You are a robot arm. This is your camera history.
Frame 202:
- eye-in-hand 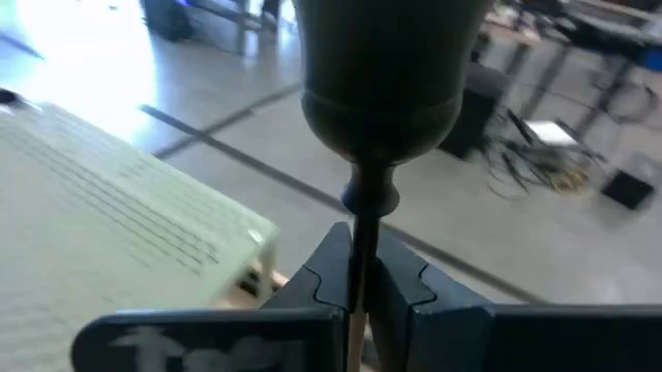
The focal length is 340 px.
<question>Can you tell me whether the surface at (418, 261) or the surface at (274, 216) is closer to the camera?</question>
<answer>the surface at (418, 261)</answer>
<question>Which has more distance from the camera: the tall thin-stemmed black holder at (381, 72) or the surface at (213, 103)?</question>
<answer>the surface at (213, 103)</answer>
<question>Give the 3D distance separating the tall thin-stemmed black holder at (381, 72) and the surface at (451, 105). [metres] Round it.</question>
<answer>0.02 meters</answer>
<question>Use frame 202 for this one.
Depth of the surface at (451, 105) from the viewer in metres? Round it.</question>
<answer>0.07 meters</answer>
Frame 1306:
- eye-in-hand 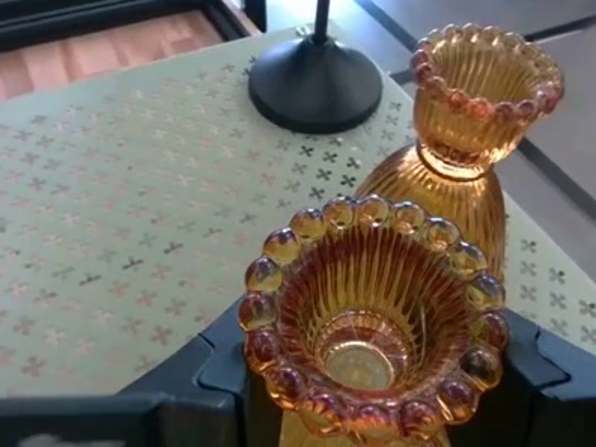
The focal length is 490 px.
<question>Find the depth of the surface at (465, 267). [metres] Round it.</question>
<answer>0.08 meters</answer>
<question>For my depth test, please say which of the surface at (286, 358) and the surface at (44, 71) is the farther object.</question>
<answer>the surface at (44, 71)</answer>
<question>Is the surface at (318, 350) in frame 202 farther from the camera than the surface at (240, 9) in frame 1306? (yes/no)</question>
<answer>no</answer>
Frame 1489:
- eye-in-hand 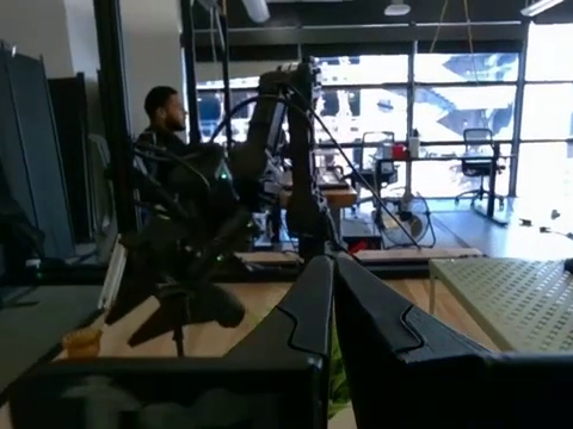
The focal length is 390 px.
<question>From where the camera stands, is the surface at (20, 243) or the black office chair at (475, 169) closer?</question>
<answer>the surface at (20, 243)</answer>
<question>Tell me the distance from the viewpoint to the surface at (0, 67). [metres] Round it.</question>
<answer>2.64 meters</answer>
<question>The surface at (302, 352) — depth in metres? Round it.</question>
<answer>0.06 meters</answer>
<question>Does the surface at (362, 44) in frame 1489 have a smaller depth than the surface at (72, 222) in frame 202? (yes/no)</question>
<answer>no</answer>
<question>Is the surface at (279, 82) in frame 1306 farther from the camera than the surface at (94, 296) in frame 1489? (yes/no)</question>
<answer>no</answer>
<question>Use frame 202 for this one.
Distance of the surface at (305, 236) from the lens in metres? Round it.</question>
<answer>1.58 meters</answer>
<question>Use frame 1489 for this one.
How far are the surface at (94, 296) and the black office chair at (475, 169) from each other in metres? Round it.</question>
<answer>4.24 meters</answer>
